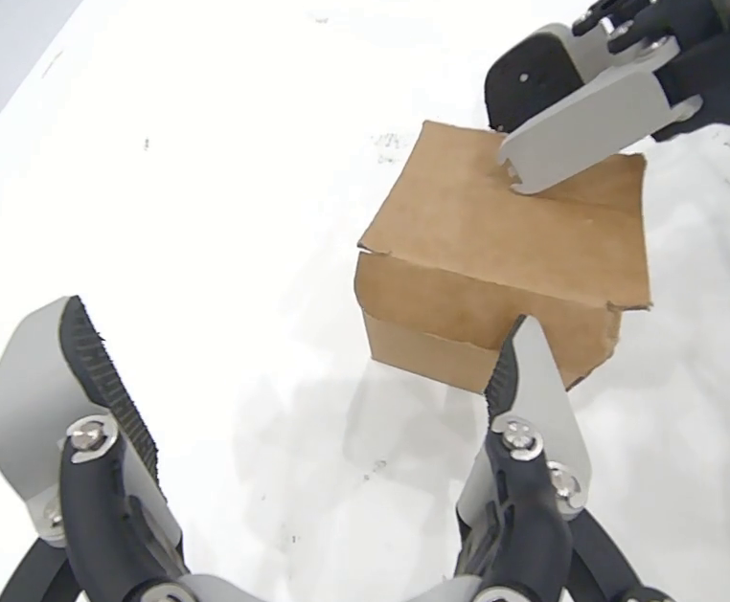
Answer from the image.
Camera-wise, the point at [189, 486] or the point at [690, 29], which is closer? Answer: The point at [690, 29]
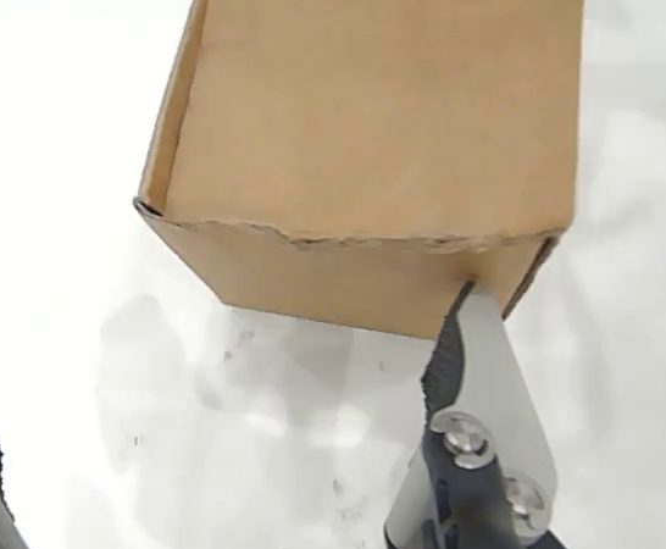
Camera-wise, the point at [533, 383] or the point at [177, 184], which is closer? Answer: The point at [177, 184]
